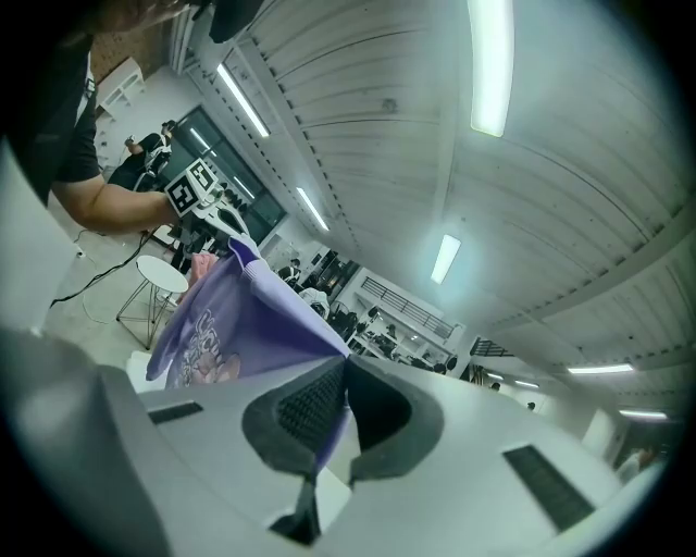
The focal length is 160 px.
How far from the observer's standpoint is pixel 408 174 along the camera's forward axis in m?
1.529

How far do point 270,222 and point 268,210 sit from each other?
0.355m

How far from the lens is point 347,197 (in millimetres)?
2622

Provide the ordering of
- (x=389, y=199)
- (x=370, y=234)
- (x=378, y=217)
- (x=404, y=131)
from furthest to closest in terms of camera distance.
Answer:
(x=370, y=234)
(x=378, y=217)
(x=389, y=199)
(x=404, y=131)

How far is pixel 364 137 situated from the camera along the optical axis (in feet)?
4.689

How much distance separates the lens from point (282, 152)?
2.477 m

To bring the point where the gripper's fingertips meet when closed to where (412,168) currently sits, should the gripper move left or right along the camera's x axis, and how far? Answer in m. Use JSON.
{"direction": "right", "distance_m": 0.678}

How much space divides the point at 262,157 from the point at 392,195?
3112mm

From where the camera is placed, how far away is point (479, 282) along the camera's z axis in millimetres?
2155

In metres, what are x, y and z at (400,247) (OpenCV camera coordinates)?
(0.989, -0.550, 2.899)

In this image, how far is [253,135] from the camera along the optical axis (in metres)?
2.360

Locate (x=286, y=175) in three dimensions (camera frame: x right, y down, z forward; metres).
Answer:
(-1.320, -2.242, 3.166)

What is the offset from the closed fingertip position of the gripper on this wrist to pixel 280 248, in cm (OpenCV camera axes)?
(-178.6, -83.3, 411.2)

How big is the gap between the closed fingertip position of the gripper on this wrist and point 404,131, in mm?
1784

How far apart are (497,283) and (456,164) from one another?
69.79 inches

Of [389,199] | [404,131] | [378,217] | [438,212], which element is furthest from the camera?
[378,217]

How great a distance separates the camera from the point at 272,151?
2.612m

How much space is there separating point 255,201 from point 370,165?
3.466 meters

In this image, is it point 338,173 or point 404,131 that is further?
point 338,173

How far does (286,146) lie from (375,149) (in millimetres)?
1723

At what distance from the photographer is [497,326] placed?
262.6 cm

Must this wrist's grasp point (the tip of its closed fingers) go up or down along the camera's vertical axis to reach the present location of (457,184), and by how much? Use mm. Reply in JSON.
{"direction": "up", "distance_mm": 936}

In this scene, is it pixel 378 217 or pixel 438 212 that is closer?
pixel 438 212

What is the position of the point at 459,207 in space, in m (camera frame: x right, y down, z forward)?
(1.190, -0.742, 1.460)

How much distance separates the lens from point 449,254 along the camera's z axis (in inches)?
64.08

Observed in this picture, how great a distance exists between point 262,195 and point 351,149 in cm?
327.4
